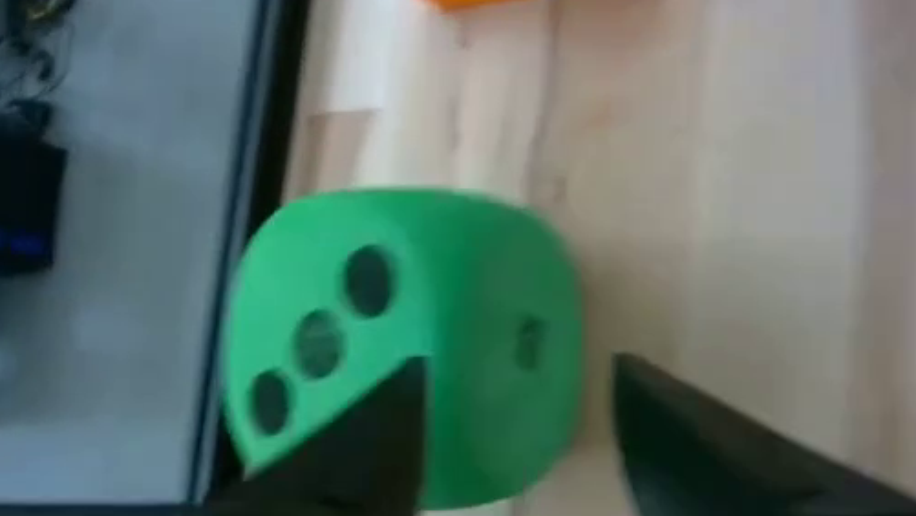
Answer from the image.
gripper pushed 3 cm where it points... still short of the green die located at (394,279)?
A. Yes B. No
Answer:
B. No
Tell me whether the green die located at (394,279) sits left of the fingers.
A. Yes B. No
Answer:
A. Yes
